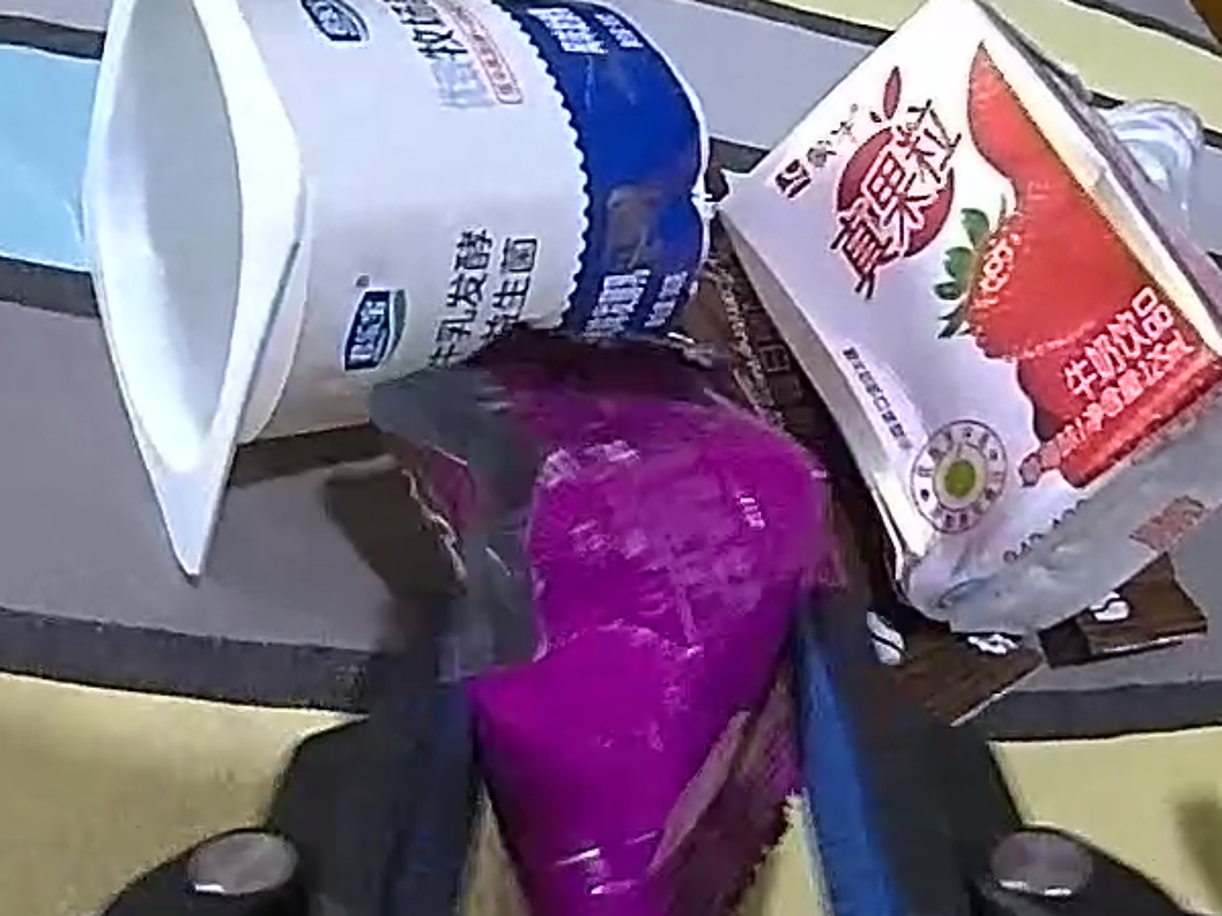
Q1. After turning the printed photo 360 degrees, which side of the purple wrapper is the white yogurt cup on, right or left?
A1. left

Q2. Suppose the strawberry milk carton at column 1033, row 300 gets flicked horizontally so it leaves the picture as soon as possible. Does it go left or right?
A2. right

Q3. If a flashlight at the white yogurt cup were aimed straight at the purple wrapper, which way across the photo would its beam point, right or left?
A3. right

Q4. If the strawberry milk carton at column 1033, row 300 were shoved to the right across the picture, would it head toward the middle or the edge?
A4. the edge

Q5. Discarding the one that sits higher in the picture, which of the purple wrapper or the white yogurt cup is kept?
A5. the purple wrapper

